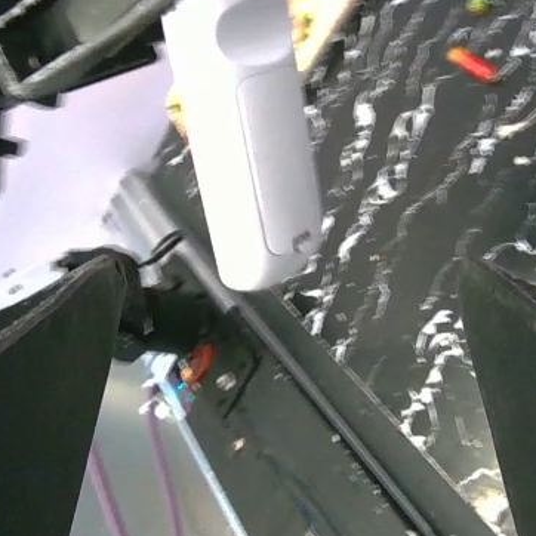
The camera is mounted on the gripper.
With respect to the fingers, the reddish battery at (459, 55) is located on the right.
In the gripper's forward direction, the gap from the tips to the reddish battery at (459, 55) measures 0.28 metres.
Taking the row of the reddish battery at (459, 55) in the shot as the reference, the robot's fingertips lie below it.
